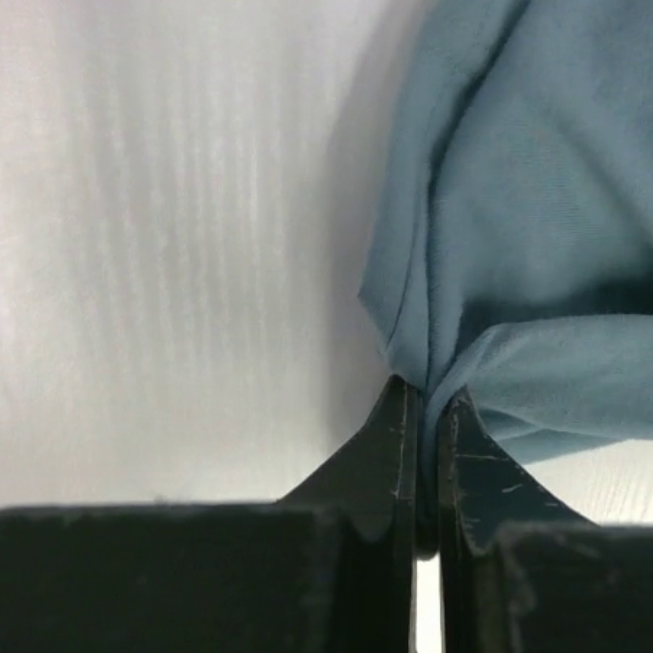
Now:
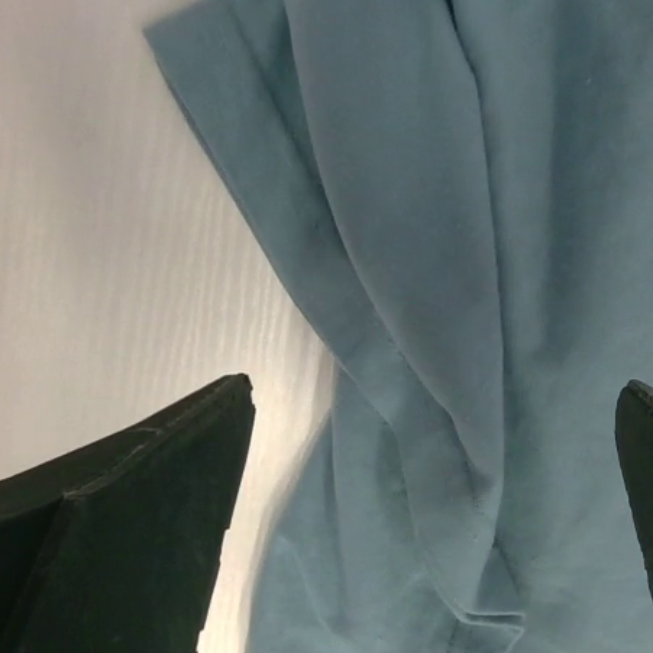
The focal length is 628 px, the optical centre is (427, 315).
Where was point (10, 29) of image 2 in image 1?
out of view
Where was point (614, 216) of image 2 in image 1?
out of view
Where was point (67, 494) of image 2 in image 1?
on the gripper
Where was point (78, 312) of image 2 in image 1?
out of view
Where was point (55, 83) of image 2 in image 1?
out of view
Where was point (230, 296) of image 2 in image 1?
out of view
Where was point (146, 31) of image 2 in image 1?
out of view
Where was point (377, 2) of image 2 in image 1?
out of view
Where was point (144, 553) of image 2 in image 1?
on the gripper
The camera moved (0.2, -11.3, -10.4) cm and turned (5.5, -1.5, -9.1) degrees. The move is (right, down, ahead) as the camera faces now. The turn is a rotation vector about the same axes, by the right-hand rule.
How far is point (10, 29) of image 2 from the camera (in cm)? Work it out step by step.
Same point in image 1: out of view, so can't triangulate
Depth ≈ 16.0 cm
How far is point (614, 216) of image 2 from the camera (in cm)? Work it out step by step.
Same point in image 1: out of view, so can't triangulate
Depth ≈ 21.5 cm
